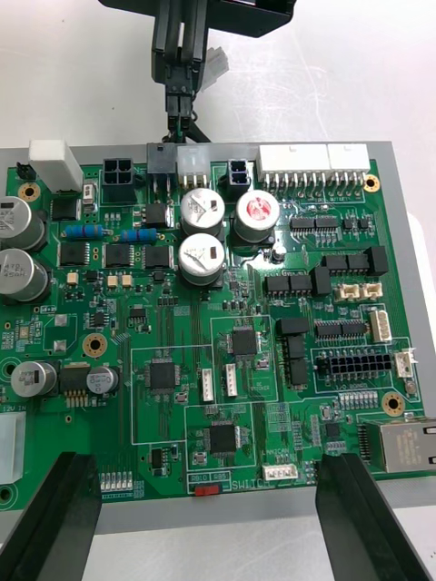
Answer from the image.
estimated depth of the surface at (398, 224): 0.163 m
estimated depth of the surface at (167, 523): 0.128 m
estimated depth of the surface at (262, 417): 0.139 m
